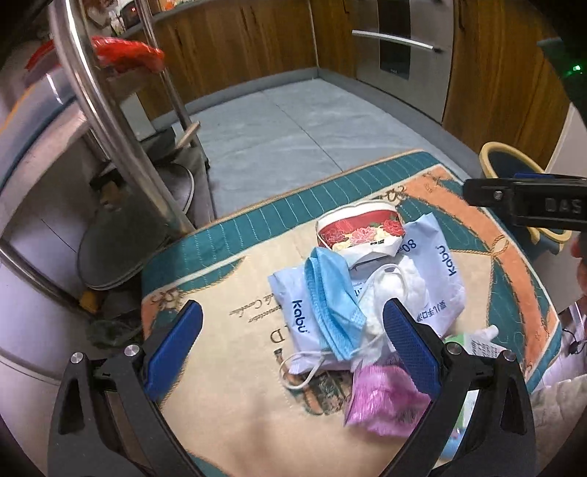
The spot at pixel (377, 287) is 6.7 cm above the table.
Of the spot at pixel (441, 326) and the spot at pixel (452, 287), the spot at pixel (452, 287) is higher.
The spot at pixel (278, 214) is 0.0 cm above the table.
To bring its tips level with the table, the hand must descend 9.1 cm.
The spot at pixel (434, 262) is 3.5 cm above the table.
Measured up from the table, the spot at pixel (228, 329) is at 0.0 cm.
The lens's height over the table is 21.8 cm.
